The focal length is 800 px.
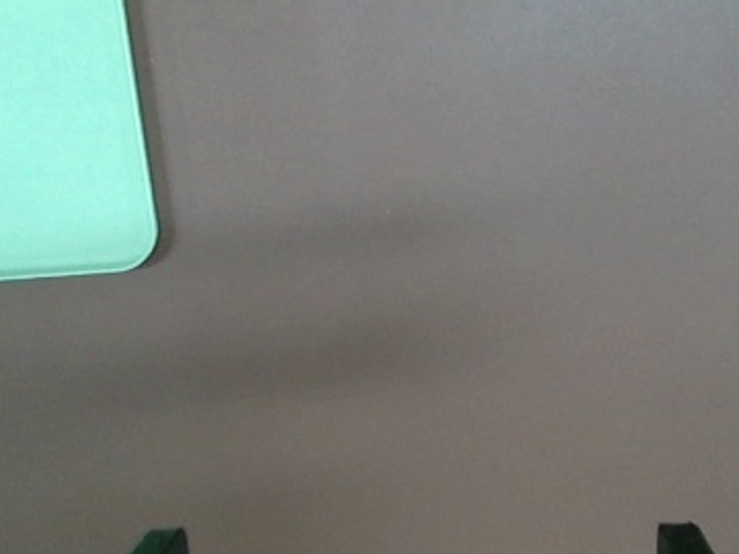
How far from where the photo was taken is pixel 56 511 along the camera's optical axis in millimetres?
731

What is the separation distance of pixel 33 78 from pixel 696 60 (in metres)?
0.51

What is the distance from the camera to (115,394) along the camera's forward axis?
69.9 cm

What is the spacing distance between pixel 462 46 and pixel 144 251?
299mm

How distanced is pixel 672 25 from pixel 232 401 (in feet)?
1.52

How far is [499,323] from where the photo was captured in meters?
0.64

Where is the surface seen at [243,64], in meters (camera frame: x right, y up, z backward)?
(-0.095, 0.164, -0.622)

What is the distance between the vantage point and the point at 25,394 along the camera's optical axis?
709 mm

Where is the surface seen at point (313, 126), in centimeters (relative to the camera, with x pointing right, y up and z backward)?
(-4.2, 11.8, -62.6)

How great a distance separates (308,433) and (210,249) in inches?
6.86

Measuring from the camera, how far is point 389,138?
2.034ft

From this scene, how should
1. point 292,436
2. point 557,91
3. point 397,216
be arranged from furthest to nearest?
1. point 292,436
2. point 397,216
3. point 557,91

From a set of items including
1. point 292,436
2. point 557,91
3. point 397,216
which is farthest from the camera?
point 292,436

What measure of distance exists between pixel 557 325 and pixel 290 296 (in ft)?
0.71

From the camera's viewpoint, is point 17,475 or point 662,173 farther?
point 17,475

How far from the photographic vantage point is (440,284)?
641mm

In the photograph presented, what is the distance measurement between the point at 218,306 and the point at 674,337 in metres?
0.37

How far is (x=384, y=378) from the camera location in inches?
26.20

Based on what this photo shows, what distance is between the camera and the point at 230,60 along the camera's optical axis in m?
0.62

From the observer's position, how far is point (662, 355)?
0.63 meters

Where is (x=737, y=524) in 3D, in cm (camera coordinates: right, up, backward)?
(31.7, -21.4, -65.5)

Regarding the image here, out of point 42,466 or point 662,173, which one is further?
point 42,466

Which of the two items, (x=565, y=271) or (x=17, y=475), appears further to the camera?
(x=17, y=475)
